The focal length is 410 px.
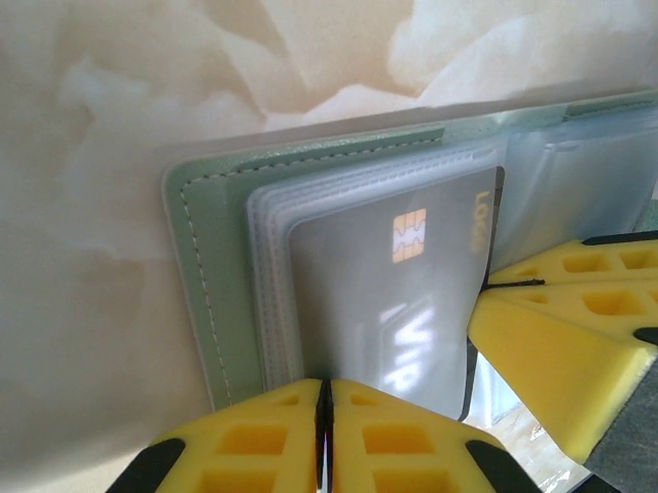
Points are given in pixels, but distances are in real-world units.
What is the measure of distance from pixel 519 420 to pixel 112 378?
0.177m

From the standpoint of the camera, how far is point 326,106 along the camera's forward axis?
0.076m

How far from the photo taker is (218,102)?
6.6 centimetres

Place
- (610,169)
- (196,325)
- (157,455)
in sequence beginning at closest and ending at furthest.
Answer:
1. (157,455)
2. (196,325)
3. (610,169)

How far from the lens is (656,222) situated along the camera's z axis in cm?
14.6

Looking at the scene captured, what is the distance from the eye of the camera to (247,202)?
7.5 centimetres

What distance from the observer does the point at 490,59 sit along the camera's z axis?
9.0 cm

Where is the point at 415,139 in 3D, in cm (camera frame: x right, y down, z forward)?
(2.0, -2.4, 8.8)

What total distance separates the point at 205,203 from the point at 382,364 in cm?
5.8

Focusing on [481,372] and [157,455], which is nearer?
[157,455]

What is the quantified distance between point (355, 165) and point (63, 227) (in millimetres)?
52

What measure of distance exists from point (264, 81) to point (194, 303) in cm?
4.3

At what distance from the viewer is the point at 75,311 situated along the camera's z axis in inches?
2.69

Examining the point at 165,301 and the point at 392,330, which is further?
the point at 392,330

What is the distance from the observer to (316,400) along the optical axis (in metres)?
0.078

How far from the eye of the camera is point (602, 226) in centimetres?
12.7

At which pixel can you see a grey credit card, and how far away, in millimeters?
(401, 289), 93 millimeters

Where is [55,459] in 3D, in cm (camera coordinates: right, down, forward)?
(-5.2, 4.1, 7.8)
